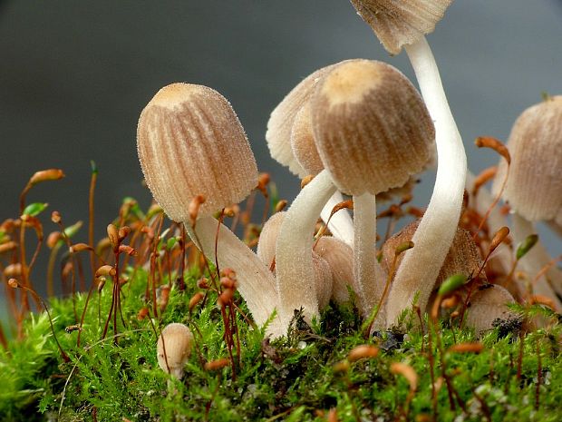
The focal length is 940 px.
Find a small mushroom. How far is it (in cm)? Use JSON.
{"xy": [174, 348], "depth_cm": 8.0}
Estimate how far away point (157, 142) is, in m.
0.081
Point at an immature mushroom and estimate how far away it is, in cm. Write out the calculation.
Location: (370, 149)
Edges: (366, 60), (379, 319)
Span in pixels = √((379 - 366)² + (319 - 60)²) = 259 px
Real span ≈ 2.1 cm
Depth = focal length · real span / span in pixels = 940 · 2.1 / 259 = 7.6 cm
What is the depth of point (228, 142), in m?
0.082
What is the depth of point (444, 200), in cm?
8.8
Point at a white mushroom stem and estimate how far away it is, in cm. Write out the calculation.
Location: (441, 197)
Edges: (422, 36), (422, 309)
Span in pixels = 309 - 36 = 273 px
Real span ≈ 2.6 cm
Depth = focal length · real span / span in pixels = 940 · 2.6 / 273 = 9.0 cm
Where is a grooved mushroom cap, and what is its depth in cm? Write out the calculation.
Location: (193, 151)
Edges: (164, 87), (218, 209)
Span in pixels = √((218 - 164)² + (209 - 87)²) = 133 px
Real span ≈ 1.2 cm
Depth = focal length · real span / span in pixels = 940 · 1.2 / 133 = 8.5 cm
